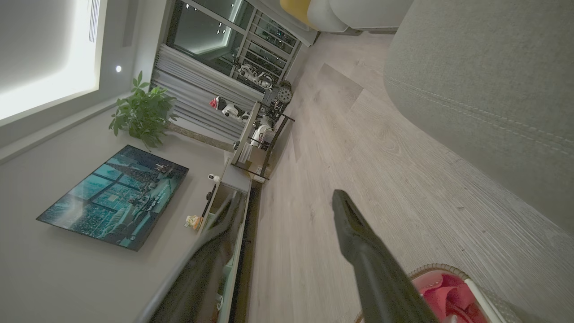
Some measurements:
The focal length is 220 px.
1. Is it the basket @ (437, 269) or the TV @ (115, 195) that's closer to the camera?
basket
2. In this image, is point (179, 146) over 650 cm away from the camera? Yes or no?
no
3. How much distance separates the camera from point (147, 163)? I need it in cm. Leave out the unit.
253.0
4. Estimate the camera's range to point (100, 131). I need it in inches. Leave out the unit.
106.4
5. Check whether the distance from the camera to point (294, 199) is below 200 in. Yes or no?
yes
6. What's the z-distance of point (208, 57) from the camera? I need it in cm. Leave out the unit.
381.0
